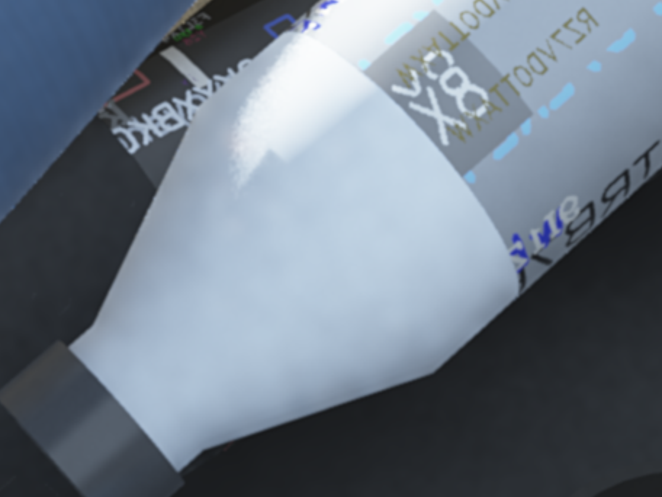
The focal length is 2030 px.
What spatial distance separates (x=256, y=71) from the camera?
31.3cm

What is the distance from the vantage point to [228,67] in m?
0.381

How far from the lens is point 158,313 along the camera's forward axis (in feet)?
0.997

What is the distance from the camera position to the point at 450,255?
0.302 m

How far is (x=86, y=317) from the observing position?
355 millimetres

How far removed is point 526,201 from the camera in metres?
0.305

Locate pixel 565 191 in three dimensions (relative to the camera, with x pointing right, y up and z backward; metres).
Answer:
(0.036, 0.009, -0.309)

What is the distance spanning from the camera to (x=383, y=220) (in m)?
0.297

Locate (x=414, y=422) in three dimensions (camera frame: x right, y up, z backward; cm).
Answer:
(1.8, -3.8, -44.0)

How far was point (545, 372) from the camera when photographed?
1.483 ft

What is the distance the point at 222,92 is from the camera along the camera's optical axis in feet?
1.033
